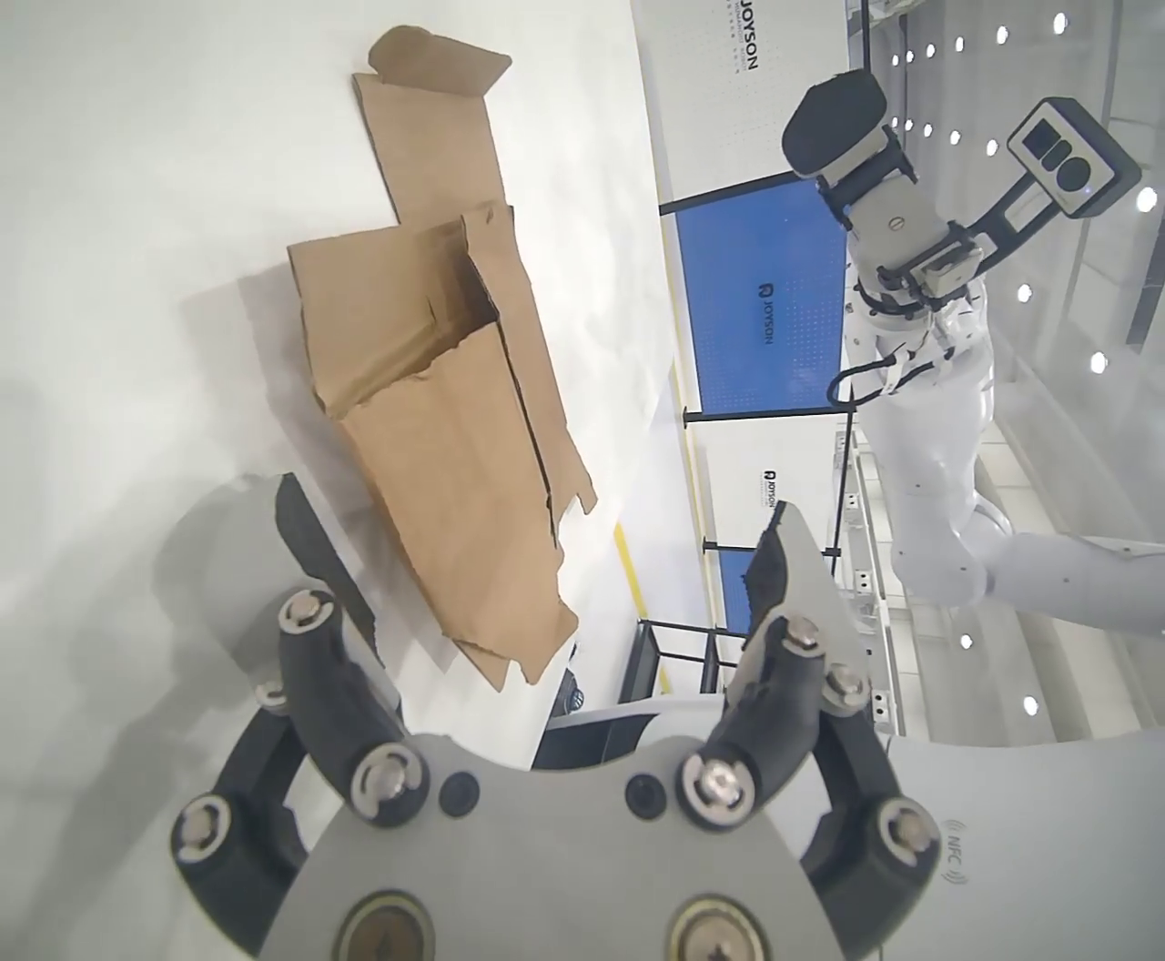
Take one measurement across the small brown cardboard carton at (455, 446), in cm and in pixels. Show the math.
True span ~ 21.6 cm
Opposite edges: (376, 42), (502, 685)
Span in pixels = sqrt((502 - 376)**2 + (685 - 42)**2) = 655 px
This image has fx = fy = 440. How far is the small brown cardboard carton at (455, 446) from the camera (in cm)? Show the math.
Distance = focal length * true span / span in pixels = 440 * 21.6 / 655 = 14.5 cm
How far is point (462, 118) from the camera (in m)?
0.17
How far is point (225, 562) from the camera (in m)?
0.08
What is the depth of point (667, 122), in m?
2.32
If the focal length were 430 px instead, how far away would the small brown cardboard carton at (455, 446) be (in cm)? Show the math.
Distance = focal length * true span / span in pixels = 430 * 21.6 / 655 = 14.2 cm
